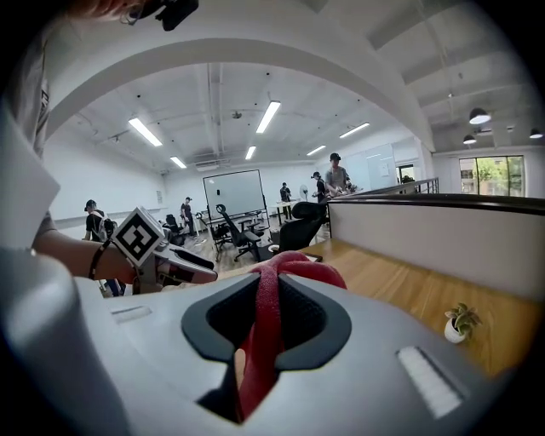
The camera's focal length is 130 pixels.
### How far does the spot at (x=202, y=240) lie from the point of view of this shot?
13.9 ft.

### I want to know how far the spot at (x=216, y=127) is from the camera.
11.1 ft.

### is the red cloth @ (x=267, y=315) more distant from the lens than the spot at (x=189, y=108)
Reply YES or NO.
NO.

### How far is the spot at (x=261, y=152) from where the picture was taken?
18.5 ft.

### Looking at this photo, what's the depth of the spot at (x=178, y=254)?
0.8 ft.

